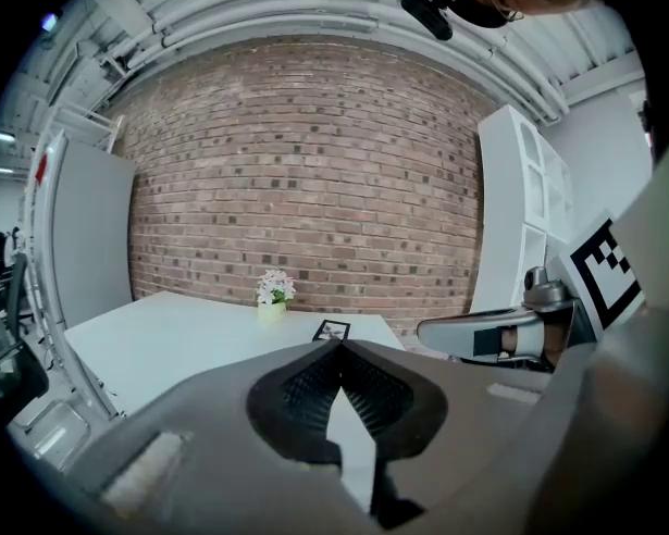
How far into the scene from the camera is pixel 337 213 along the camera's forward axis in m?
0.710

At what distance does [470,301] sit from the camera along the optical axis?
83.8 cm

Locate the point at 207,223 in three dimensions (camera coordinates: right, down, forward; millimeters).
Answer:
(-624, -211, 677)

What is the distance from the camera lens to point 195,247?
691 mm

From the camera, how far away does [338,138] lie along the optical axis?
25.51 inches

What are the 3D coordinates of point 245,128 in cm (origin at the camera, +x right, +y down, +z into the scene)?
(-44.7, -68.4, 60.6)

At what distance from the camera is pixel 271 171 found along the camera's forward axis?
65.8 cm

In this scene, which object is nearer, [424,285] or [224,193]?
[224,193]

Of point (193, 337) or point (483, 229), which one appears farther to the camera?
point (483, 229)

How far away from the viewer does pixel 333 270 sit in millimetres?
751

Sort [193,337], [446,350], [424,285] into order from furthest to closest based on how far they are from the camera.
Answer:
[424,285] > [193,337] > [446,350]

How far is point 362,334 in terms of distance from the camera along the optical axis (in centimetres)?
59.1

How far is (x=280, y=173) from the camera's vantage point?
2.172 ft

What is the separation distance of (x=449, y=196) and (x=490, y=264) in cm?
42.0

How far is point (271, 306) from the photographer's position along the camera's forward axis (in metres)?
0.600

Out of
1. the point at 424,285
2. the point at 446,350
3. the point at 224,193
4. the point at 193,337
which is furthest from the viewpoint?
the point at 424,285

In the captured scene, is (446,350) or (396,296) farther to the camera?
(396,296)

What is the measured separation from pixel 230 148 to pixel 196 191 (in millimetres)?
277

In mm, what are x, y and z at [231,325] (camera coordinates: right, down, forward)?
(-389, 222, 548)

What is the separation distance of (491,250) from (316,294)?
36.39 inches

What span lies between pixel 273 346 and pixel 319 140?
861 mm

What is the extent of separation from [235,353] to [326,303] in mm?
449

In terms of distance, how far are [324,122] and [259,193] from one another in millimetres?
464
